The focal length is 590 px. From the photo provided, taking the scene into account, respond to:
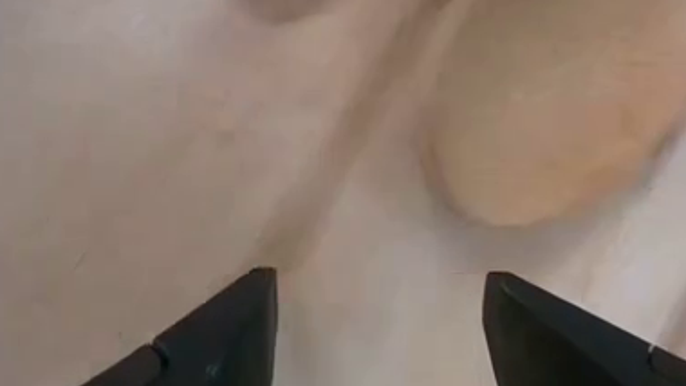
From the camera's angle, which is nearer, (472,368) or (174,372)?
(174,372)

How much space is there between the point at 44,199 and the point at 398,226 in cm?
7.2

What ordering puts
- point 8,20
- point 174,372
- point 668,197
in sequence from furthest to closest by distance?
point 668,197
point 8,20
point 174,372

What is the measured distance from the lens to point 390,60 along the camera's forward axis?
0.12 m

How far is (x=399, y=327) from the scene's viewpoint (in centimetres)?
13.5

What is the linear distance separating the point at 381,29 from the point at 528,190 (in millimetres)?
48

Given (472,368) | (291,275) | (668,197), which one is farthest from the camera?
(668,197)

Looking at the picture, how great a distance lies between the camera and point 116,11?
0.321 feet

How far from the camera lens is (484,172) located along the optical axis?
12.8cm

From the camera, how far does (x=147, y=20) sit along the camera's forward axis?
0.10 metres

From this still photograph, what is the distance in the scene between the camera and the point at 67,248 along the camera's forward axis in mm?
99

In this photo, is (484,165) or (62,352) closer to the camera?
(62,352)

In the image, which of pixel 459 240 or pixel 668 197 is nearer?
pixel 459 240

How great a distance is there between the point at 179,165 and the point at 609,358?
2.98 inches

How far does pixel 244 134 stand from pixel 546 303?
6.1cm

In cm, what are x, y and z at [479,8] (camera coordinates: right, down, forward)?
(2.8, -3.8, 12.1)

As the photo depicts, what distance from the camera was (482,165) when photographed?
127mm

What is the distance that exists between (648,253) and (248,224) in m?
0.13

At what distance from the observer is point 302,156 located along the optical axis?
118 millimetres

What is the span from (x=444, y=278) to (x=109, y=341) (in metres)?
0.08

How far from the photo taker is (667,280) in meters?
0.18

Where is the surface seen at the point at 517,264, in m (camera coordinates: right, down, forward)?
(0.044, 0.018, 0.150)

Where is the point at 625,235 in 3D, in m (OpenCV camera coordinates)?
(0.081, 0.012, 0.170)
